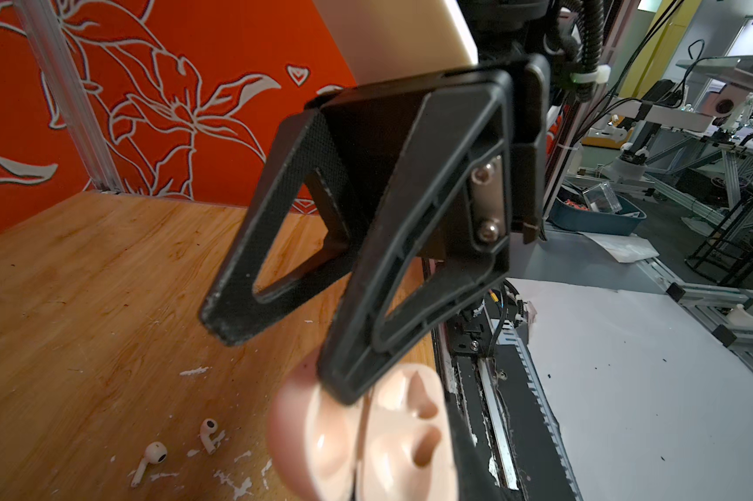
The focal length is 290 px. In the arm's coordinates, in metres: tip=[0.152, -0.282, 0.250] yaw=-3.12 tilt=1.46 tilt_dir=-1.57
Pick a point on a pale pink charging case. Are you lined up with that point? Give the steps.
Pale pink charging case: at (422, 476)
Where the gripper would land, going straight down: (403, 420)
Error right in the image ≈ 0.001 m
Error up in the image ≈ -0.025 m
Image right, in the arm's axes = (cos(yaw), sin(yaw)) = (cos(-3.12), sin(-3.12)) = (-1.000, -0.022)
Image up, in the arm's axes = (-sin(yaw), cos(yaw)) = (0.022, -1.000)
Move = error right × image right + error up × image up = 0.001 × (-1.000, -0.022) + (-0.025) × (0.022, -1.000) = (-0.002, 0.025) m
New position = tip + move = (0.152, -0.282) + (-0.002, 0.025) = (0.150, -0.257) m
Distance to move = √((-0.002)² + 0.025²) = 0.025 m
Lined up (within 0.02 m)? 0.025 ≥ 0.02, so no
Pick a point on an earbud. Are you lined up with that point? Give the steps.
Earbud: at (209, 425)
Where the gripper would land, going straight down: (403, 420)
Error right in the image ≈ -0.176 m
Error up in the image ≈ 0.110 m
Image right, in the arm's axes = (cos(yaw), sin(yaw)) = (cos(-3.12), sin(-3.12)) = (-1.000, -0.022)
Image up, in the arm's axes = (-sin(yaw), cos(yaw)) = (0.022, -1.000)
Move = error right × image right + error up × image up = -0.176 × (-1.000, -0.022) + 0.110 × (0.022, -1.000) = (0.178, -0.106) m
New position = tip + move = (0.152, -0.282) + (0.178, -0.106) = (0.330, -0.388) m
Distance to move = √(0.178² + (-0.106)²) = 0.207 m
Lined up (within 0.02 m)? 0.207 ≥ 0.02, so no
